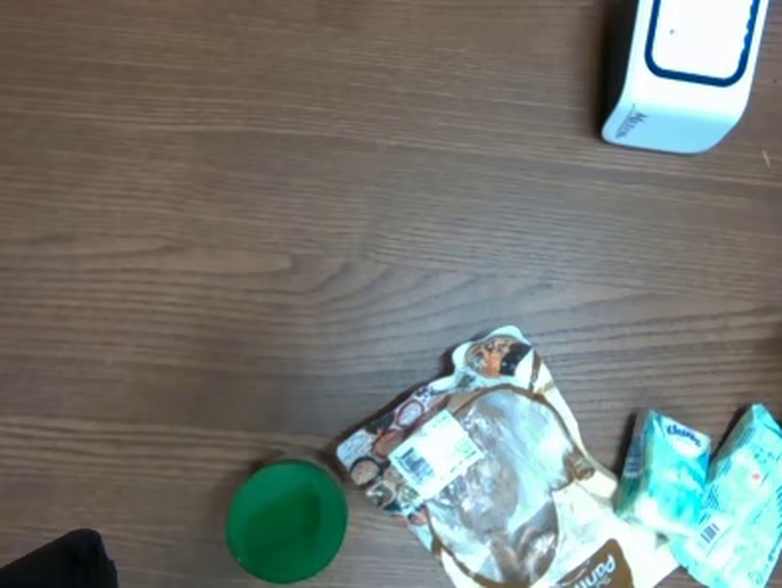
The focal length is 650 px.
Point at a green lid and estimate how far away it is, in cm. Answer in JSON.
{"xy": [286, 517], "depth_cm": 35.7}
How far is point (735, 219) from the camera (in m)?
0.498
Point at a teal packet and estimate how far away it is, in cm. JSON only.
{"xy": [665, 461], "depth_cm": 43.2}
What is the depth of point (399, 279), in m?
0.459
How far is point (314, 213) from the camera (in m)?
0.456
